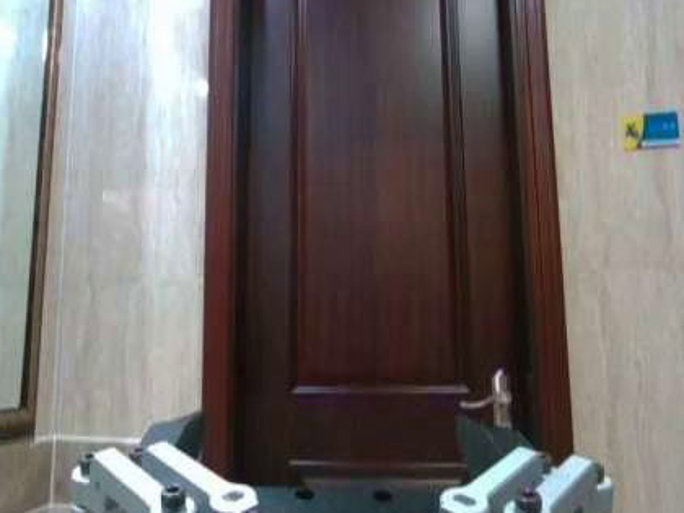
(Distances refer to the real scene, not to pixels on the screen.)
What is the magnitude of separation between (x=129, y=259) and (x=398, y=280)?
704mm

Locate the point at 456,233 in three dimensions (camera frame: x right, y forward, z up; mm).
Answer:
(297, 1406, 45)

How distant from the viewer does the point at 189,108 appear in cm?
140.6

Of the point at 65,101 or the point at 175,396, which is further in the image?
the point at 65,101

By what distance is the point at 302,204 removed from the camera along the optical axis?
4.739ft

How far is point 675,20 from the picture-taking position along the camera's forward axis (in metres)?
1.346

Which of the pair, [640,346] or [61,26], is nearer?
[640,346]

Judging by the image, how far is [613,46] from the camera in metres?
1.350

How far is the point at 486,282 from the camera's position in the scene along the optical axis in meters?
1.383

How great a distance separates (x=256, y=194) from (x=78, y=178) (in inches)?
18.92

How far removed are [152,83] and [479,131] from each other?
891mm

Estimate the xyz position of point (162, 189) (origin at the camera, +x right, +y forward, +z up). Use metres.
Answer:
(-0.478, 1.377, 0.133)

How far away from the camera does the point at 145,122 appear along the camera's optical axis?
1405 mm

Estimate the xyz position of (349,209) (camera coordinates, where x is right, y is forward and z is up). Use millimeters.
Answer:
(18, 1434, 96)

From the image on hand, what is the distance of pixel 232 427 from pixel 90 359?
391mm

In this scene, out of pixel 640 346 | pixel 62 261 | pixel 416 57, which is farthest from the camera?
pixel 416 57

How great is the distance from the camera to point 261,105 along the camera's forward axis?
1.495 metres

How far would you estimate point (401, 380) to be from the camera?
1.362 metres

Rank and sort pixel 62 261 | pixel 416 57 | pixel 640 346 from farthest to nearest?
pixel 416 57 > pixel 62 261 > pixel 640 346

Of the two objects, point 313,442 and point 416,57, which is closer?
point 313,442

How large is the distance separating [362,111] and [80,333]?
86.8 centimetres

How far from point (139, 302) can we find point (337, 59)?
737 mm

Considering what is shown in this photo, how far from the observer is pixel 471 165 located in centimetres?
142.8
